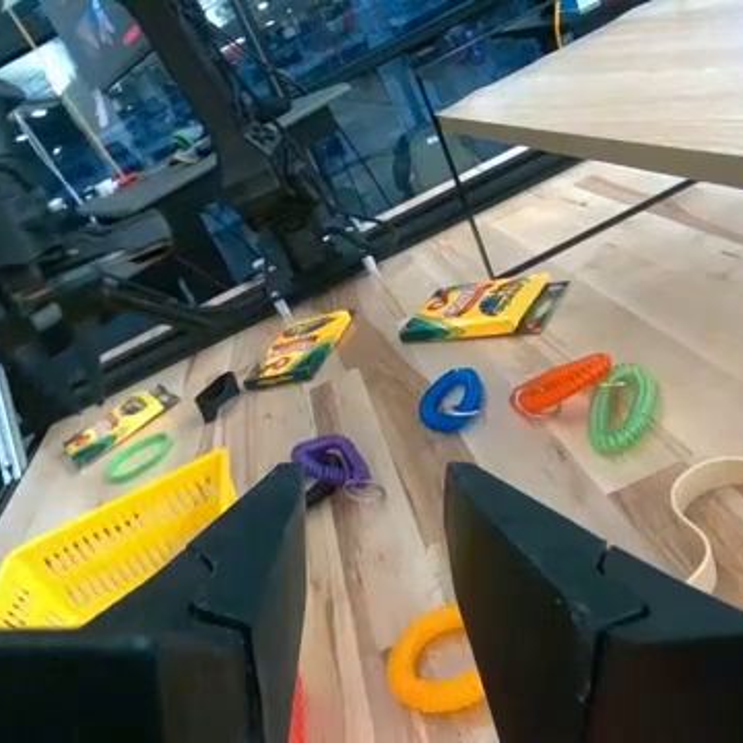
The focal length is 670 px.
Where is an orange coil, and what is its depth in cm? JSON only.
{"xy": [578, 374], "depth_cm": 37.8}
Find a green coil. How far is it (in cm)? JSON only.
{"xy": [609, 440], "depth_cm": 32.9}
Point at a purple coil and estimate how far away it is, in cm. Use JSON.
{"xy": [331, 461], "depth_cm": 42.0}
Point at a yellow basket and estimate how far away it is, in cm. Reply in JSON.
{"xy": [83, 566], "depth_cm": 40.4}
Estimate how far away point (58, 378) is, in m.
0.41
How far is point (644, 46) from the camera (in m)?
0.38
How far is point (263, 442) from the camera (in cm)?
50.4
